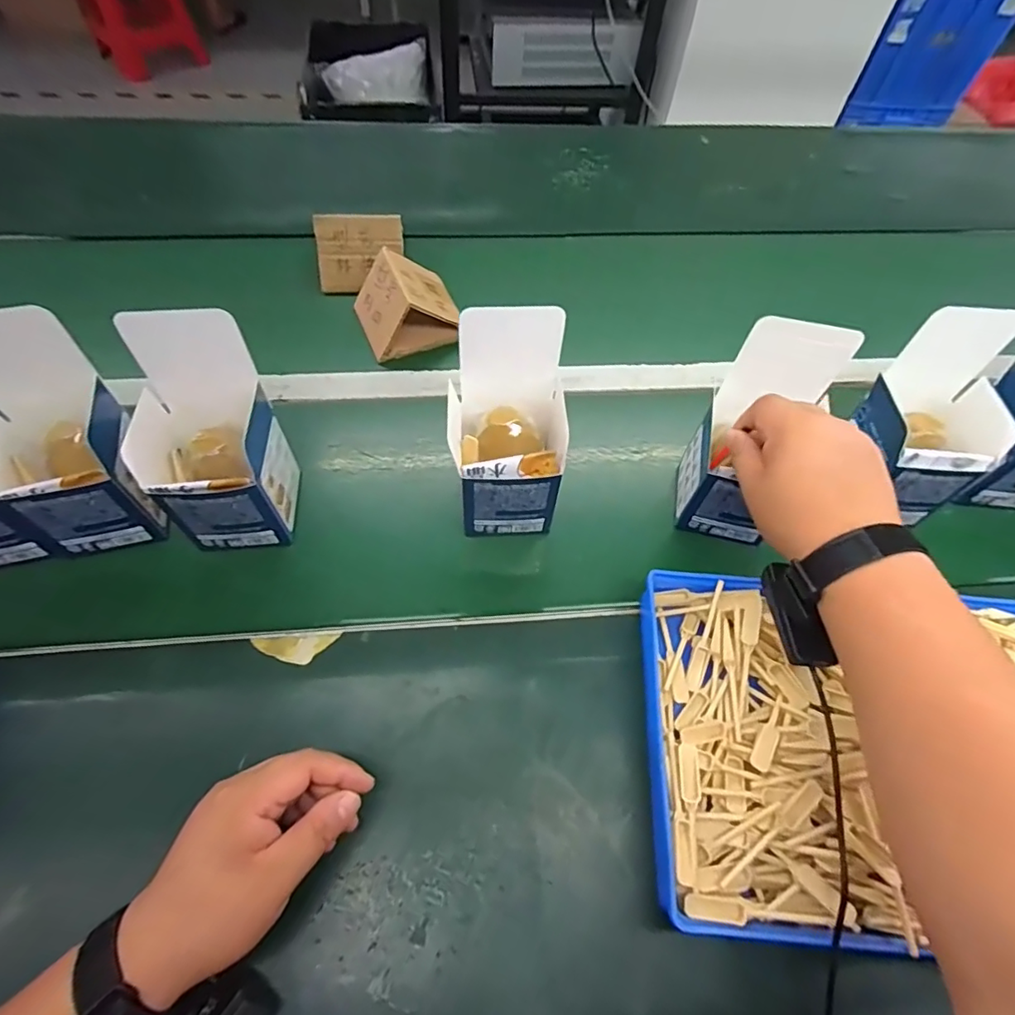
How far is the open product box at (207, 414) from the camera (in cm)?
43.3
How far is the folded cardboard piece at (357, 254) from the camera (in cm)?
66.0
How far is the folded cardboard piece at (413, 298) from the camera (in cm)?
61.9
